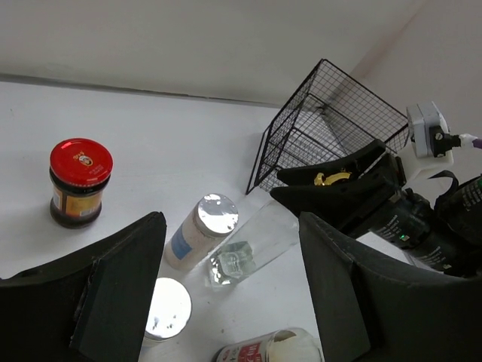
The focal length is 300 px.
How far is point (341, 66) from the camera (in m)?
0.874
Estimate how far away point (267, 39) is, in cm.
67.6
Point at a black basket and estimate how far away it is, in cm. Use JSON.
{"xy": [332, 117], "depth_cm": 102.1}
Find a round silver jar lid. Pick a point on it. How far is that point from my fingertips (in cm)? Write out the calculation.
Where the fingertips would meet: at (231, 217), depth ≈ 14.9 cm
Round silver jar lid: at (216, 215), depth ≈ 37.1 cm
Forward = object depth - fingertip depth = 37.1 - 14.9 = 22.2 cm
Right of the fingertips ≈ -2.7 cm
Down from the fingertips ≈ 2.1 cm
Total distance = sqrt(forward^2 + right^2 + down^2) = sqrt(22.2^2 + (-2.7)^2 + 2.1^2) = 22.5 cm
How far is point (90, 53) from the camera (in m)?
0.535
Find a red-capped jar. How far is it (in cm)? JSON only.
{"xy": [80, 162], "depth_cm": 33.7}
